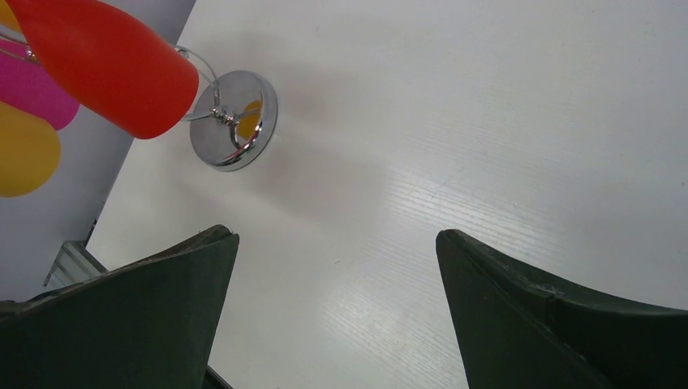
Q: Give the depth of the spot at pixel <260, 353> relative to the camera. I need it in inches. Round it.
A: I'd estimate 16 in.
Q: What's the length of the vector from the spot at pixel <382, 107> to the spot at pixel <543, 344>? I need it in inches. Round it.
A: My estimate is 14 in.
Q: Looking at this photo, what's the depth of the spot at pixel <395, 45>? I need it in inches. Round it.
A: It's about 17 in away.
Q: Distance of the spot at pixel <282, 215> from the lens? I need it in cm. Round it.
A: About 44 cm from the camera.
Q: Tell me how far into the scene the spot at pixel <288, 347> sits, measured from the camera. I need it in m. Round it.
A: It's roughly 0.40 m from the lens.
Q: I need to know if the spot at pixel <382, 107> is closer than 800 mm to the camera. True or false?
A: True.
